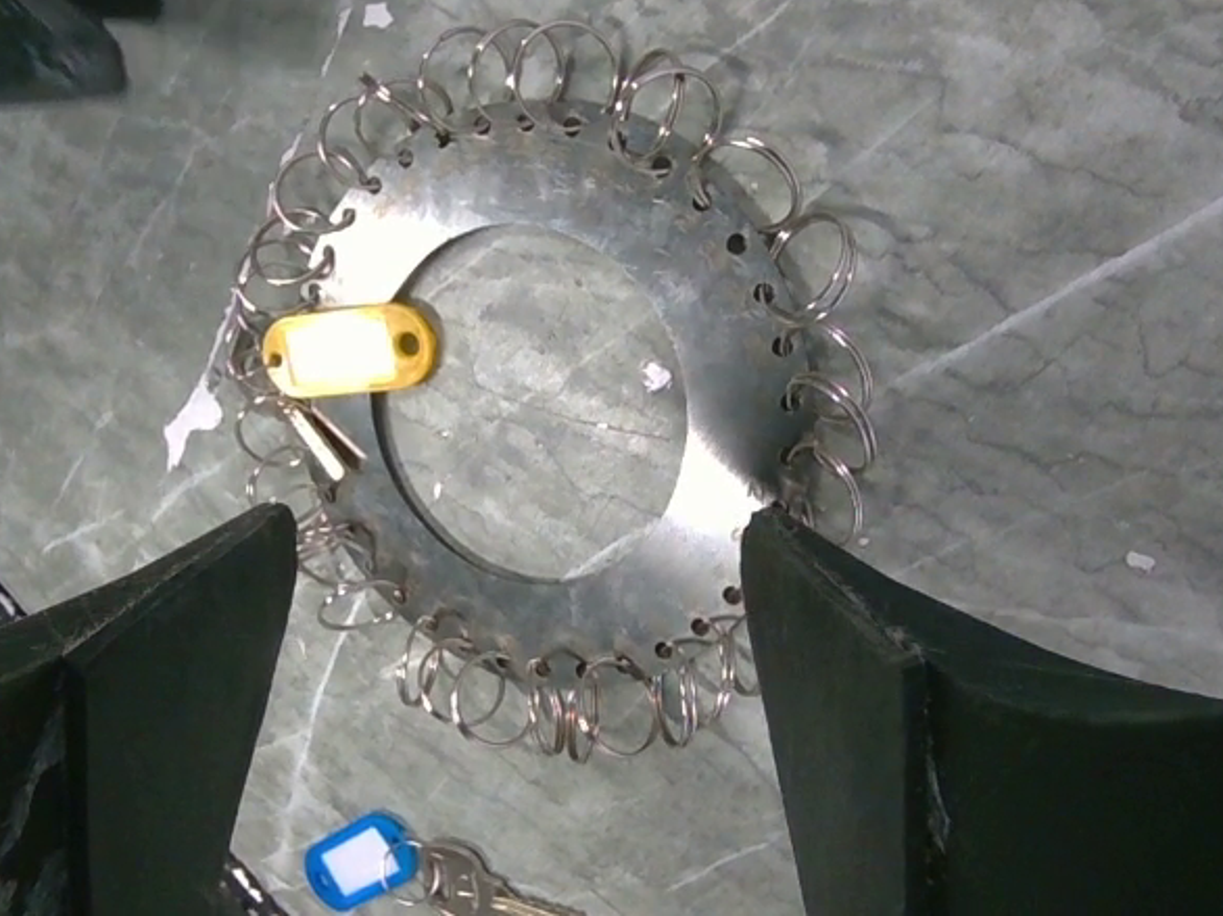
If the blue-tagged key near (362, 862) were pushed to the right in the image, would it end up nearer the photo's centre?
yes

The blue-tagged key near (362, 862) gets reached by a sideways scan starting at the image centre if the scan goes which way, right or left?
left

